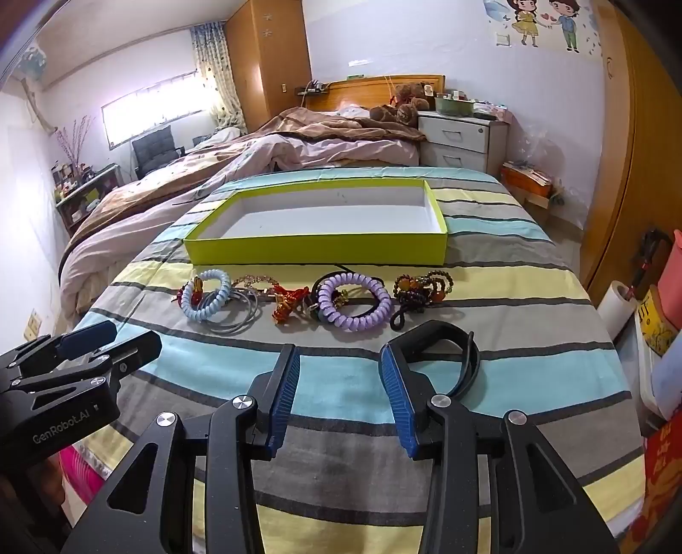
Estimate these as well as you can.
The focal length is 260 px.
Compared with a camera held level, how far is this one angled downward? 39 degrees
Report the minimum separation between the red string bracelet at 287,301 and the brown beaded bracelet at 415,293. 6.4 cm
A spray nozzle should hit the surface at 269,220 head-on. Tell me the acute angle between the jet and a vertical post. 2 degrees
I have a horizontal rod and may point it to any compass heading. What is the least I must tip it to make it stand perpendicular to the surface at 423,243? 2 degrees
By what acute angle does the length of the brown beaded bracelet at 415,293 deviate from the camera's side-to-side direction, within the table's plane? 23 degrees
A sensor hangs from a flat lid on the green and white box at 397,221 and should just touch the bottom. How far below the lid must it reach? 3.0 cm
